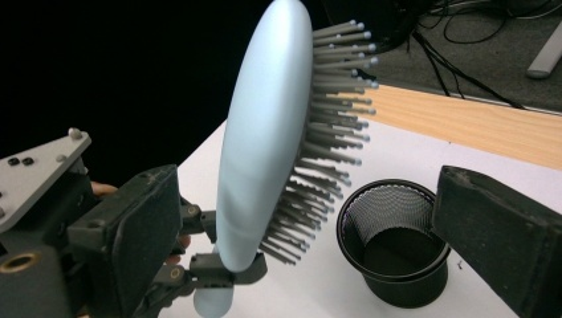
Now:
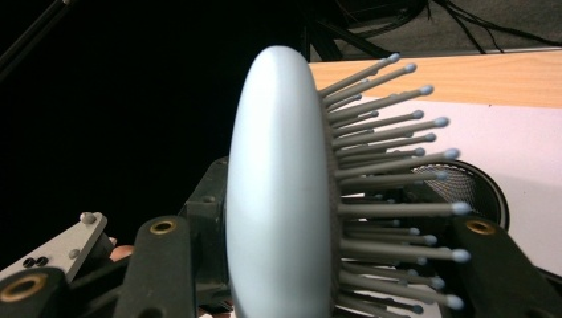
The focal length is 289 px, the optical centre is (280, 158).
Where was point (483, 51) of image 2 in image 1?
[447, 92]
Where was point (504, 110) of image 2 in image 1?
[460, 149]
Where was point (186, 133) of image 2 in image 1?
[155, 112]
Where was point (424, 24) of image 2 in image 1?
[402, 56]
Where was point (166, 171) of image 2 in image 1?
[127, 147]
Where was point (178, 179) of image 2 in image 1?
[138, 158]
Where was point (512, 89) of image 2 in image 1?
[469, 132]
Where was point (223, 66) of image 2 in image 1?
[206, 53]
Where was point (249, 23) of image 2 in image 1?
[241, 16]
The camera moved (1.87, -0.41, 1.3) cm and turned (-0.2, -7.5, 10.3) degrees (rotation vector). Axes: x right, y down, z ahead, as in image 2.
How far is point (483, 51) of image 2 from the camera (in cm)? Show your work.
Match in image 1: (447, 92)
Lens distortion: small
With the camera's turn undone = (447, 92) rotated by (0.2, 7.5, -10.3) degrees = (485, 50)
Parallax in x = 485 - 483 = 2 px, too small to triangulate
Depth: about 114.3 cm
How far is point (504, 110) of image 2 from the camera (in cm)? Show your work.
Match in image 1: (460, 149)
Lens distortion: small
With the camera's turn undone = (460, 149) rotated by (0.2, 7.5, -10.3) degrees = (512, 108)
Parallax in x = 512 - 504 = 8 px, too small to triangulate
Depth: about 31.1 cm
